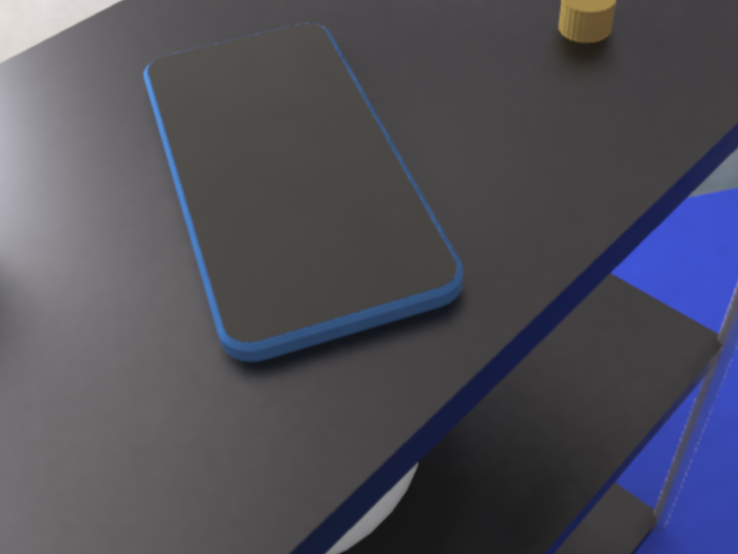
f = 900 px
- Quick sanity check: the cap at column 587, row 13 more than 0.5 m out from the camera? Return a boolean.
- false
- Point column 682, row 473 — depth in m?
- 0.633 m
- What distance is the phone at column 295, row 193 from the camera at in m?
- 0.304 m
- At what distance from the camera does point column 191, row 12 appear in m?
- 0.401 m
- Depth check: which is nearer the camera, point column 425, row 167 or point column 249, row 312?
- point column 249, row 312
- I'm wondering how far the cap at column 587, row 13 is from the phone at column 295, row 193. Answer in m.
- 0.145 m
